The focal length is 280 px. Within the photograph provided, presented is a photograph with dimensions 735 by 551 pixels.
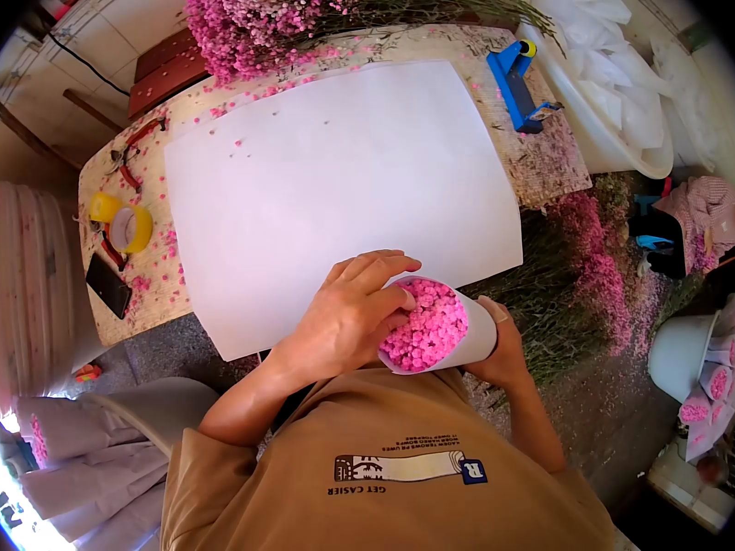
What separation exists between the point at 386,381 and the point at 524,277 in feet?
2.986

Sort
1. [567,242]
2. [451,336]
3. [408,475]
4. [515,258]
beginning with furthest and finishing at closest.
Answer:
[567,242]
[515,258]
[451,336]
[408,475]

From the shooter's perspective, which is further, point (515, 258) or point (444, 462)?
point (515, 258)

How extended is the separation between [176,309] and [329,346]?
0.368 m

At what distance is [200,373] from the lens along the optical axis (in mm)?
1062

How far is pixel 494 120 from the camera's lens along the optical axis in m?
0.468

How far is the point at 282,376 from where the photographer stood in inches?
9.93

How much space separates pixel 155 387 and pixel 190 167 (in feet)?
2.916

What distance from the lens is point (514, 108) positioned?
0.448 meters

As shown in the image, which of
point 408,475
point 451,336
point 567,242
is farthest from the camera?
point 567,242

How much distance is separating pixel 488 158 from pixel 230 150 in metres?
0.463

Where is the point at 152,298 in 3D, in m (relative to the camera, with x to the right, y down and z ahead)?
(-0.414, 0.039, 0.429)

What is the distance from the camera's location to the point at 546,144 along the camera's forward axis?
481mm

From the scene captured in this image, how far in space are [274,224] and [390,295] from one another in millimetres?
261

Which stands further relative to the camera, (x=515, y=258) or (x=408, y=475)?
(x=515, y=258)

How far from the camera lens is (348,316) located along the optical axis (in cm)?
23.9

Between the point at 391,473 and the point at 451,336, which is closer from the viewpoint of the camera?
the point at 391,473

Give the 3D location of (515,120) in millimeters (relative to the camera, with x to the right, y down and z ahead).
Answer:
(303, -322, 460)

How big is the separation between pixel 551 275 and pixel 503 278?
0.245m

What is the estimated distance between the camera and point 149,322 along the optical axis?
431mm

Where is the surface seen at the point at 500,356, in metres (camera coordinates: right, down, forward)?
(0.199, 0.119, 0.377)

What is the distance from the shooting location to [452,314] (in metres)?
0.283

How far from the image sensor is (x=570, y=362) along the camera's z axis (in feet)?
3.506
